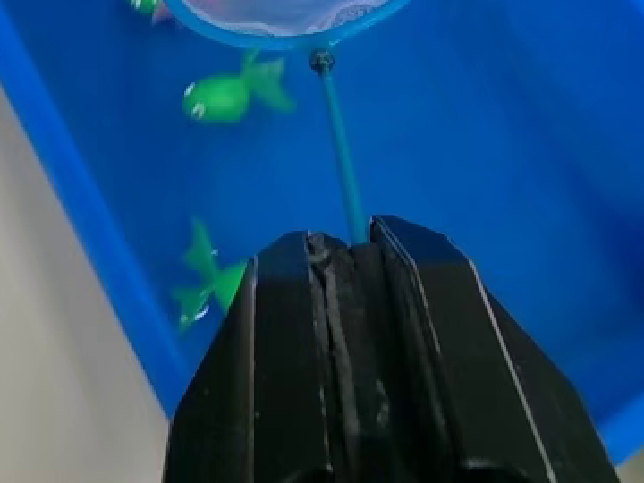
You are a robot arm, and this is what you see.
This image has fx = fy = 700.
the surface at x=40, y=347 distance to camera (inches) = 9
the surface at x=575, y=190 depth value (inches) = 10
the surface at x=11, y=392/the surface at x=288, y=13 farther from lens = surface at x=11, y=392
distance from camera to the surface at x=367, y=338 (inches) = 3
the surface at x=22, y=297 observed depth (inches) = 10
